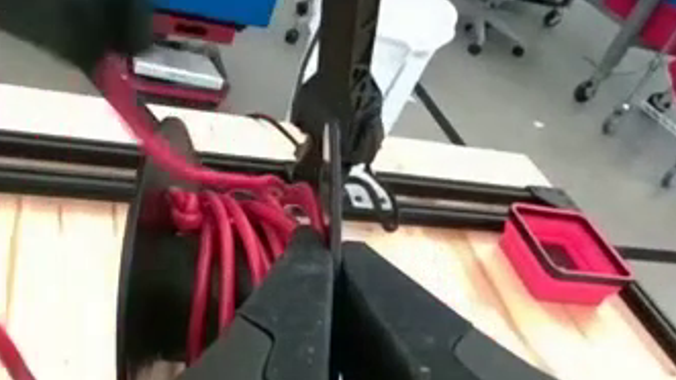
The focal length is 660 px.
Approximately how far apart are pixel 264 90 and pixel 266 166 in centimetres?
177.7

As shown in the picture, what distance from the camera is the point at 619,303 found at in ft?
2.655

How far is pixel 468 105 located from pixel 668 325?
2.427 metres

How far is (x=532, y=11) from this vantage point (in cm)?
459.7

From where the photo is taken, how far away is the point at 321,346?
69mm

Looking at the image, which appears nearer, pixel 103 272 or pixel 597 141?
pixel 103 272

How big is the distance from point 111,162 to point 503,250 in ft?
1.513

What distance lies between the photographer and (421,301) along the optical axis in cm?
8.1

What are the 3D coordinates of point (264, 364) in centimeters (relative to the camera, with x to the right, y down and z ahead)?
(-0.7, 1.7, 6.4)

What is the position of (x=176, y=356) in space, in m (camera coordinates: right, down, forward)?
(-0.029, 0.030, 0.118)

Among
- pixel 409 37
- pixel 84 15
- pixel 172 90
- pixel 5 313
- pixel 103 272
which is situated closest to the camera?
pixel 84 15

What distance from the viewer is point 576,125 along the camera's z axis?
3.355 meters

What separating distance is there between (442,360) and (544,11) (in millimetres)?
4956

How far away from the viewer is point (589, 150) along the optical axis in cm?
318.0

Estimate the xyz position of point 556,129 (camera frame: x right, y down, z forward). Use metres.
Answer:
(1.021, -0.290, 3.225)

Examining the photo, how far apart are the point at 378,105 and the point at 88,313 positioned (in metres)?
0.346

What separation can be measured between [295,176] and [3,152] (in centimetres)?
30.3

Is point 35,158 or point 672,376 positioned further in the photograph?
point 672,376

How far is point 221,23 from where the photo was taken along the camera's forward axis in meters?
2.124

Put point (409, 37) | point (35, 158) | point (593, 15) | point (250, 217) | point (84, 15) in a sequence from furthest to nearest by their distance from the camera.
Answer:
point (593, 15) > point (409, 37) > point (35, 158) > point (250, 217) > point (84, 15)

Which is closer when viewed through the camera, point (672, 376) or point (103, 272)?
point (103, 272)

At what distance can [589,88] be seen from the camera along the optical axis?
361.6cm

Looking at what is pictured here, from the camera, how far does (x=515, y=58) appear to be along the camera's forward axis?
3.850 m
